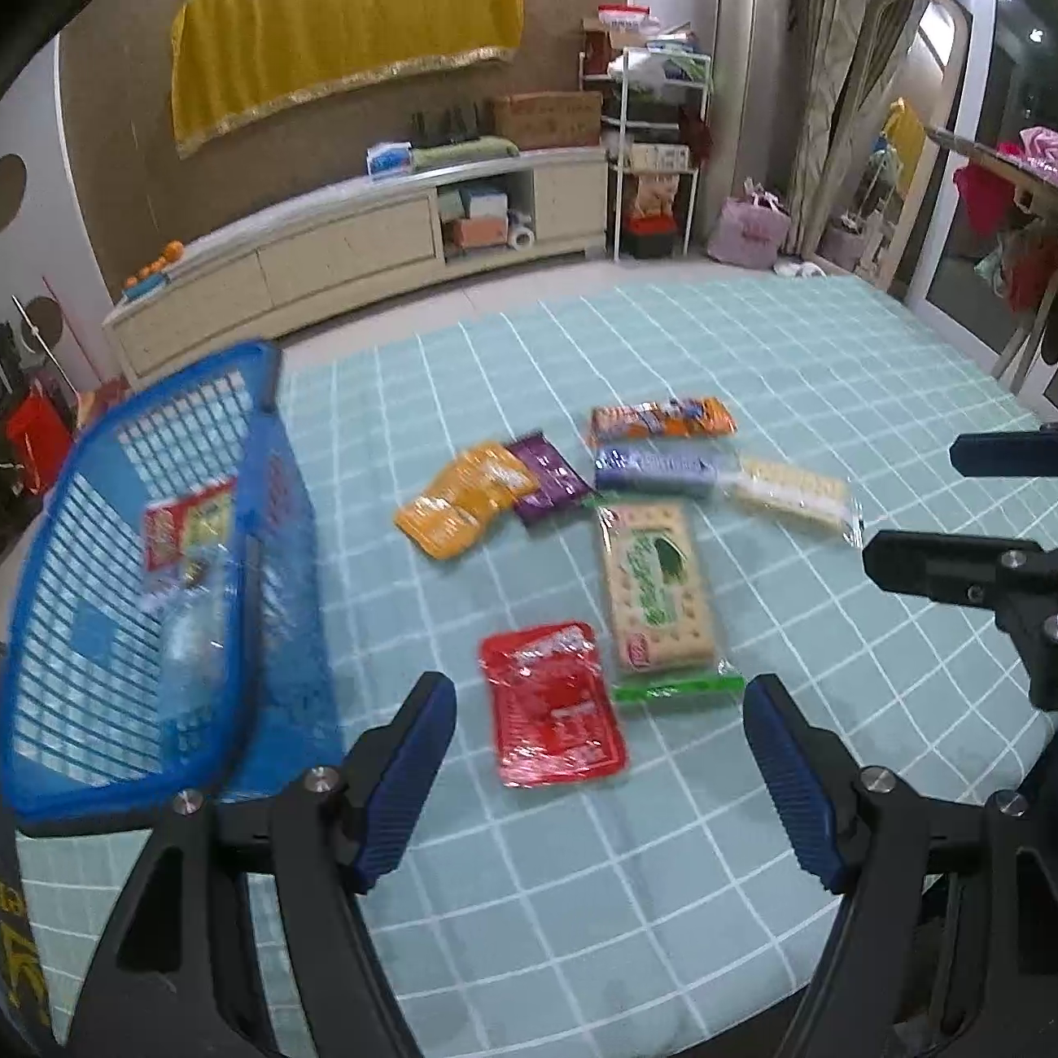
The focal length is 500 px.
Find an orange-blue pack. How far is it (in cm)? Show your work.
Location: (661, 417)
Edge pixels: (589, 426), (730, 415)
Size in the image = √((730 − 589)² + (426 − 415)²) = 141 px
Physical size ≈ 10.4 cm
Distance = focal length × physical size / size in the image = 500 × 10.4 / 141 = 36.9 cm
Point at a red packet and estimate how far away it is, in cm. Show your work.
Location: (553, 704)
Edge pixels: (492, 715), (608, 695)
Size in the image = √((608 − 492)² + (715 − 695)²) = 118 px
Physical size ≈ 5.7 cm
Distance = focal length × physical size / size in the image = 500 × 5.7 / 118 = 24.2 cm
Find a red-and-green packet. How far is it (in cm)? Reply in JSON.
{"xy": [185, 521], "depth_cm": 24.6}
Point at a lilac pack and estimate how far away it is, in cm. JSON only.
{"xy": [658, 470], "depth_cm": 31.9}
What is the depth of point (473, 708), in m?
0.234
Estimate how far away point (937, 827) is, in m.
0.059
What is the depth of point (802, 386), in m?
0.406
